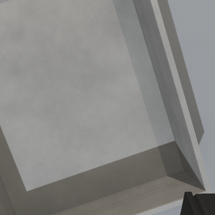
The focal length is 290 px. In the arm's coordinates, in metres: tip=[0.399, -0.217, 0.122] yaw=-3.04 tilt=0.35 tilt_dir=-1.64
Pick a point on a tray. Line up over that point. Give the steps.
Tray: pixel (62, 103)
Spot straight below the gripper: (73, 115)
Error right in the image ≈ -0.010 m
Error up in the image ≈ 0.011 m
Image right, in the arm's axes = (cos(yaw), sin(yaw)) = (cos(-3.04), sin(-3.04)) = (-0.995, -0.101)
Image up, in the arm's axes = (-sin(yaw), cos(yaw)) = (0.101, -0.995)
Move = error right * image right + error up * image up = -0.010 * (-0.995, -0.101) + 0.011 * (0.101, -0.995) = (0.011, -0.010) m
Goal = tip + move = (0.399, -0.217) + (0.011, -0.010) = (0.410, -0.227) m
Length of the move = sqrt(0.011^2 + (-0.010)^2) = 0.015 m
Lined up before moving (within 0.02 m)? 0.015 < 0.02, so yes
